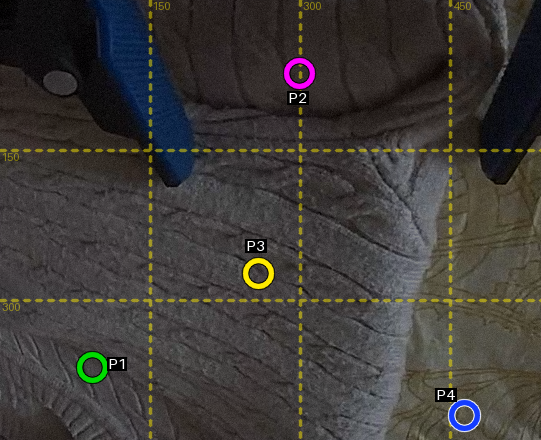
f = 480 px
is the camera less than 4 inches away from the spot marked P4 no
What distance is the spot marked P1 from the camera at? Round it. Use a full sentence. The depth of the spot marked P1 is 8 inches.
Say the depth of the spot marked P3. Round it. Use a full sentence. The estimated depth of the spot marked P3 from the camera is 5 inches.
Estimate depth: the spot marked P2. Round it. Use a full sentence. The camera is separated from the spot marked P2 by 4 inches.
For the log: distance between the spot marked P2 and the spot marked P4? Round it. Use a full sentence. The spot marked P2 and the spot marked P4 are 5 inches apart.
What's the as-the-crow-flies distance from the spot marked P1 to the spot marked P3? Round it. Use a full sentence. The distance of the spot marked P1 from the spot marked P3 is about 5 inches.
